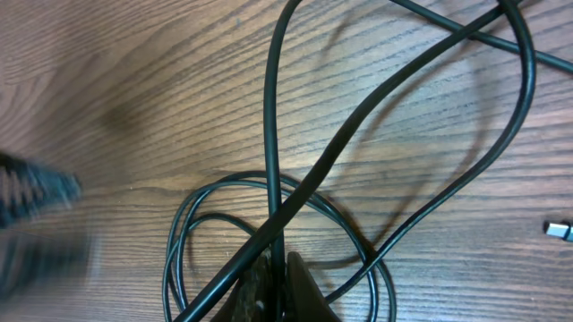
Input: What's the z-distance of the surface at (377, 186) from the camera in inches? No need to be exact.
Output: 7
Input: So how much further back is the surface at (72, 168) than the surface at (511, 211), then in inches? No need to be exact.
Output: 5
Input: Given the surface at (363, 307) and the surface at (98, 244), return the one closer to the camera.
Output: surface at (363, 307)
